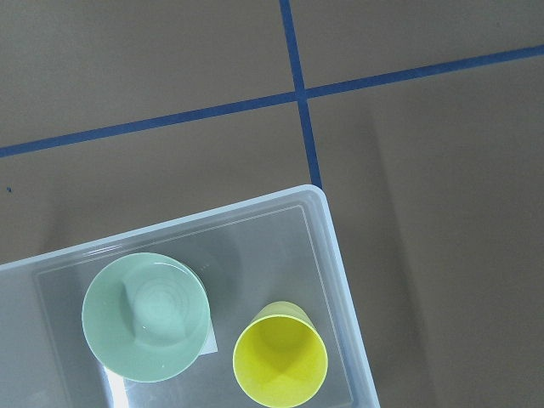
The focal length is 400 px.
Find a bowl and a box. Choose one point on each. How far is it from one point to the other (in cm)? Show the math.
Bowl: at (146, 316), depth ~ 40.3 cm
Box: at (327, 228), depth ~ 32.0 cm
Gap across the image ~ 19.7 cm
Depth gap = 40.3 - 32.0 = 8.3 cm
Straight-line distance = sqrt(gap across the image**2 + depth gap**2) = sqrt(19.7**2 + 8.3**2) = 21.4 cm
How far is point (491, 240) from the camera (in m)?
0.394
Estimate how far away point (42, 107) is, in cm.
41.1
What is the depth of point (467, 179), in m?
0.394
